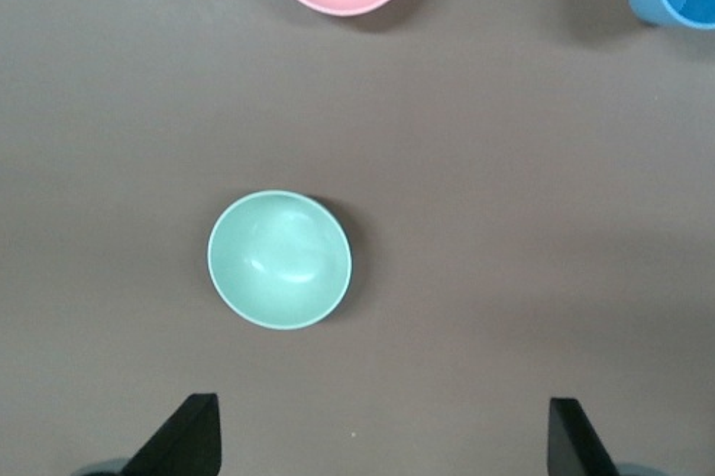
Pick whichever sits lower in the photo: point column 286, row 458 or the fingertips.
In the photo, point column 286, row 458 appears lower than the fingertips.
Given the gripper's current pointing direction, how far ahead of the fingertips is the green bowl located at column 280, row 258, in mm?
Around 408 millimetres forward.
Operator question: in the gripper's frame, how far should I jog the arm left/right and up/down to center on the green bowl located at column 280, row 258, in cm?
It's 13.5 centimetres left and 4.1 centimetres down in the gripper's frame.
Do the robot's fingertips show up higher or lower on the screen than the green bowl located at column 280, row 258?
The robot's fingertips are lower in the photo.
